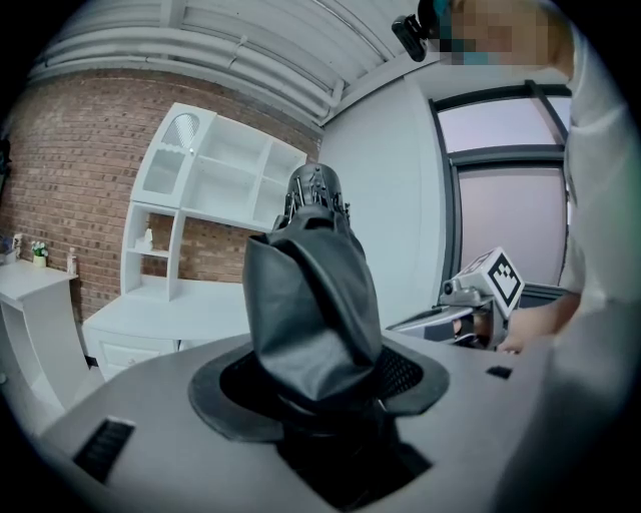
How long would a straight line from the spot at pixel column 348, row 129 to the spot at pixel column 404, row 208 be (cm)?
~116 centimeters
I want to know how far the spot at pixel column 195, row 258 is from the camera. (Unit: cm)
~94 centimeters
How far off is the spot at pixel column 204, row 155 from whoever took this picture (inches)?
~33 inches
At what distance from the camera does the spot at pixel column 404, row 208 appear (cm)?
~81 centimeters
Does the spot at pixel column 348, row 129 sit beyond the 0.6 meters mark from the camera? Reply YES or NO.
YES
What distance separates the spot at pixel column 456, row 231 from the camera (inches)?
~30 inches
